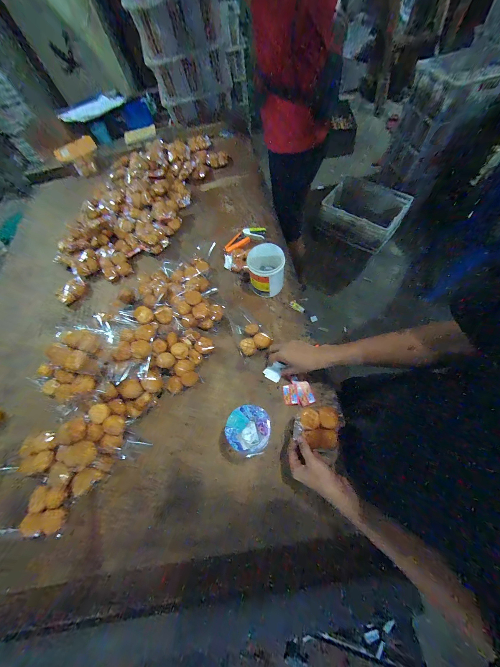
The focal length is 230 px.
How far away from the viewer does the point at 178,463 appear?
1.911ft

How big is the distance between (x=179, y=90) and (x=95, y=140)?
569 mm

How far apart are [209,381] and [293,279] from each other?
42.7 cm

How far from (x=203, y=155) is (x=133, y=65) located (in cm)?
119.0

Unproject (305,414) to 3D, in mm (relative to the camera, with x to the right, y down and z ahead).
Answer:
(123, 180, 513)

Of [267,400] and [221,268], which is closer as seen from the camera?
[267,400]

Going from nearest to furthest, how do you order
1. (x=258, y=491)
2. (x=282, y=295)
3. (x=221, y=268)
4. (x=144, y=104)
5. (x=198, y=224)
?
(x=258, y=491) < (x=282, y=295) < (x=221, y=268) < (x=198, y=224) < (x=144, y=104)

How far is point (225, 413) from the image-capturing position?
635 mm

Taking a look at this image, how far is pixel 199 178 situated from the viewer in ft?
3.428

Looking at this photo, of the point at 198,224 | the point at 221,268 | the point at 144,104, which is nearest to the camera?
the point at 221,268

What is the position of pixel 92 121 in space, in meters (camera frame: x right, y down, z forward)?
(-0.834, -1.119, 1.224)

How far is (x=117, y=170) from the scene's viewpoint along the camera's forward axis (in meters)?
1.146

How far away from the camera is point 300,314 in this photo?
2.400 feet

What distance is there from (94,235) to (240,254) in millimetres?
601

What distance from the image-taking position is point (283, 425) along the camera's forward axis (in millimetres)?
603

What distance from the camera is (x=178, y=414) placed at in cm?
62.9

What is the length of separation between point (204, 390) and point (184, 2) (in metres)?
1.331

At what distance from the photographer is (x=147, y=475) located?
1.879 feet

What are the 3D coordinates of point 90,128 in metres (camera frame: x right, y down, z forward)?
(-0.862, -1.105, 1.246)

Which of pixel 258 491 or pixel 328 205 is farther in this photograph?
pixel 328 205

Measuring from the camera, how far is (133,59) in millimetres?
1507

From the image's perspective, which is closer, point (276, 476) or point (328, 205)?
point (276, 476)

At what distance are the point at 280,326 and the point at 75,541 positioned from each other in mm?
729
